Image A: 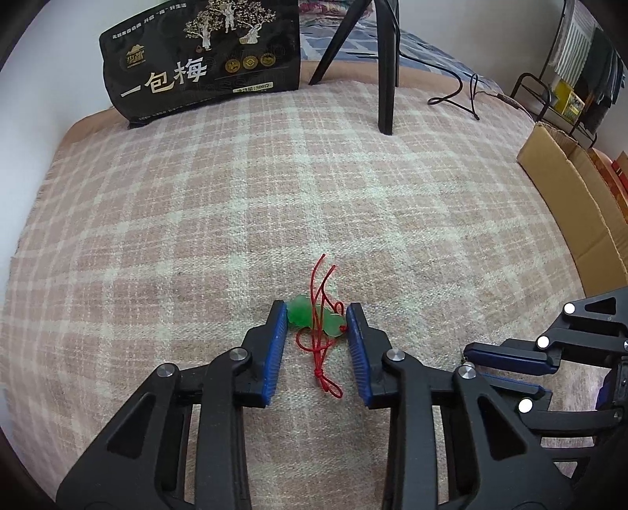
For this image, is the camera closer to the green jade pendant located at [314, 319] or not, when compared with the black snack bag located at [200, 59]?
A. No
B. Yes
B

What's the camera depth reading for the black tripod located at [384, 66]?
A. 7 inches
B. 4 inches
A

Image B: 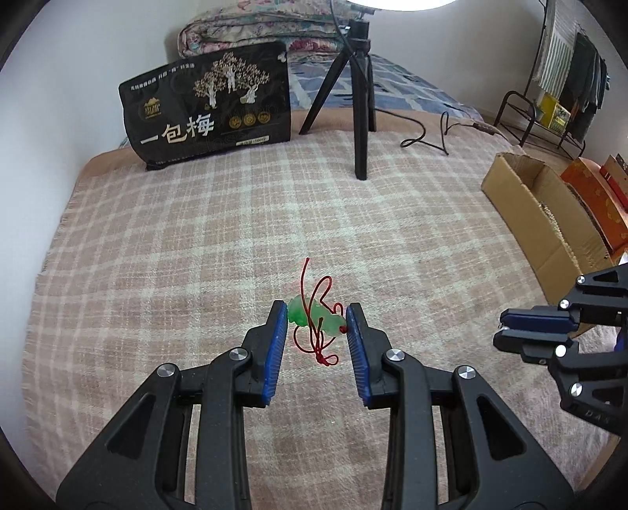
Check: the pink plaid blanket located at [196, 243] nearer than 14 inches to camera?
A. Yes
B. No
A

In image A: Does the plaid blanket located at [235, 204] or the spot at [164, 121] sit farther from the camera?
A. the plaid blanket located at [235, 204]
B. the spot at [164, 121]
B

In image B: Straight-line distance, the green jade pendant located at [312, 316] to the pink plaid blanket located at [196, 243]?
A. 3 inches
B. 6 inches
B

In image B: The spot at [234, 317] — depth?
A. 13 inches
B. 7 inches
B

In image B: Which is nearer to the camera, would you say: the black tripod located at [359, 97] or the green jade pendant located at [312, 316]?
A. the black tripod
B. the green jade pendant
B

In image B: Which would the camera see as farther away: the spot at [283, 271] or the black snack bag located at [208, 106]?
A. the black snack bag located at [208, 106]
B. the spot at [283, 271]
A

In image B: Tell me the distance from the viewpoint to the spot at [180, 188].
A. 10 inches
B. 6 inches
A

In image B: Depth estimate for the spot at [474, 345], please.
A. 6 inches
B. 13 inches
A

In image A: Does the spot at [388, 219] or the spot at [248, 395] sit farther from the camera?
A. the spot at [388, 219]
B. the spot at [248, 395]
A

